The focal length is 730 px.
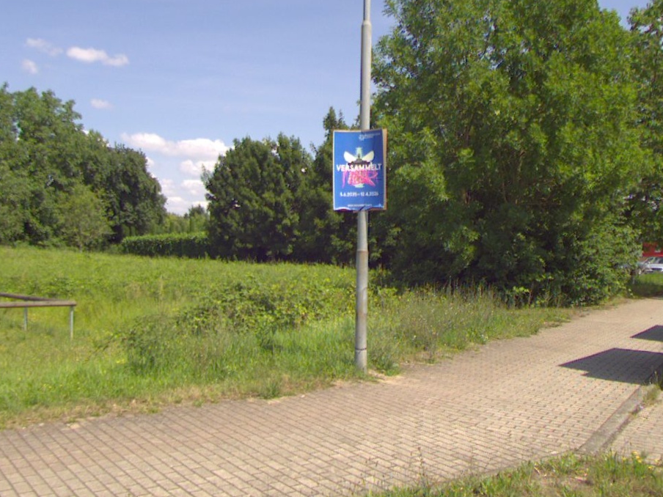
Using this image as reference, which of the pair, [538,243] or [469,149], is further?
[469,149]

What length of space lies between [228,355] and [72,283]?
19488mm

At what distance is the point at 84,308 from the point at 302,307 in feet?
46.1

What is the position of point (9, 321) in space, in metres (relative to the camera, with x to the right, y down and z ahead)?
(-9.34, 2.03, 20.57)

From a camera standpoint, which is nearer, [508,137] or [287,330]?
[287,330]

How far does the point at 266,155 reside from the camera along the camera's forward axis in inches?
2037

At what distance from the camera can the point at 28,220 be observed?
74409 millimetres

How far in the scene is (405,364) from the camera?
874 cm

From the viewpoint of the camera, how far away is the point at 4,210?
7041cm

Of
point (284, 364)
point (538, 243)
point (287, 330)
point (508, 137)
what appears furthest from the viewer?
point (538, 243)

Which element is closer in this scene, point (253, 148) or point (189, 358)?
point (189, 358)

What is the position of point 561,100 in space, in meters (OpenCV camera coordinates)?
(5.13, -3.17, 16.64)

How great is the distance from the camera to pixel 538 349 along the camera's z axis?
10640 mm

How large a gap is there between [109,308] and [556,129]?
14.2 meters

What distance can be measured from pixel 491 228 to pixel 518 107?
296 cm

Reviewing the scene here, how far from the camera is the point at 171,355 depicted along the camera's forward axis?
26.7 feet

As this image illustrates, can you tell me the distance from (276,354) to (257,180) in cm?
4387

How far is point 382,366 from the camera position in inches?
330

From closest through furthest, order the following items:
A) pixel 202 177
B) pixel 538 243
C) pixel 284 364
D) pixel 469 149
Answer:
pixel 284 364 → pixel 538 243 → pixel 469 149 → pixel 202 177

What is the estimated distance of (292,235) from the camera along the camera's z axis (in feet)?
171

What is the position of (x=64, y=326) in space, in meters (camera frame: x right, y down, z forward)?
(-7.49, 2.12, 20.07)

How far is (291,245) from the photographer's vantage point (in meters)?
52.0

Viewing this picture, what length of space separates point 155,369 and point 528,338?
6738 millimetres
